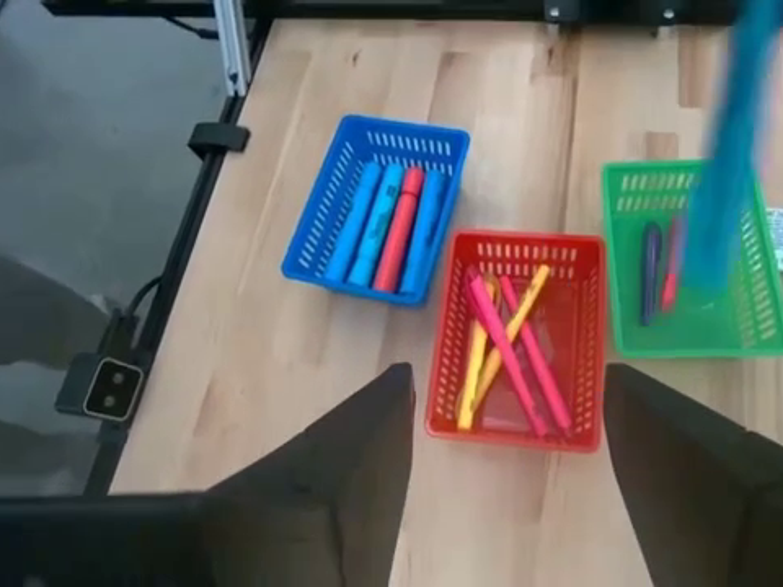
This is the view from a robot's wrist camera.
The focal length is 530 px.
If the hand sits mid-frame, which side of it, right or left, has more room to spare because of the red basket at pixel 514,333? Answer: left
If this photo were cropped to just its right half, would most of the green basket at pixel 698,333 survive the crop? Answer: yes
